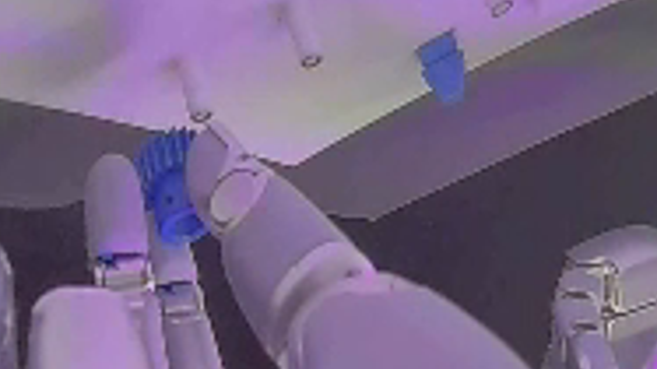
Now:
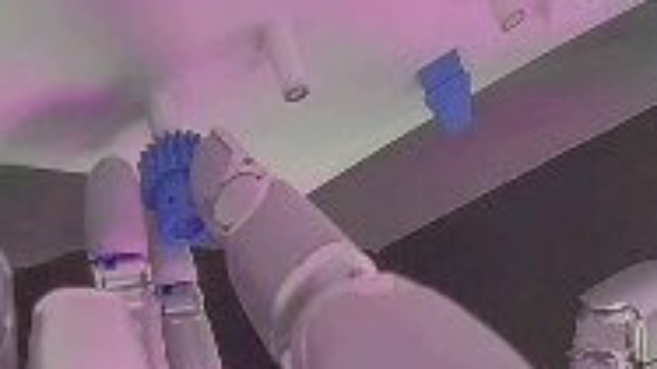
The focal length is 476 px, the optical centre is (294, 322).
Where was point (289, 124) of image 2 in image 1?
[304, 88]
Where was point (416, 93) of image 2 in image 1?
[415, 67]
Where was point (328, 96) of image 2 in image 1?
[337, 66]
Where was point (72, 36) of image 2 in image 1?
[122, 1]
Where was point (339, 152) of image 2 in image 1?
[340, 119]
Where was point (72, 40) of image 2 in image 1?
[122, 4]
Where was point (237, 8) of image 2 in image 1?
out of view
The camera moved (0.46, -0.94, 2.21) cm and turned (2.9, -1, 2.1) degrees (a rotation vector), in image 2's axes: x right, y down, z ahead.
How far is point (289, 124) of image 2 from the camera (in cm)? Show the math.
Same point in image 1: (304, 88)
Lens distortion: too large to triangulate
Depth by eye ≈ 19.4 cm
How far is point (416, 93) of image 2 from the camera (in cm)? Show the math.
Same point in image 1: (415, 67)
Lens distortion: too large to triangulate
Depth by eye ≈ 21.9 cm
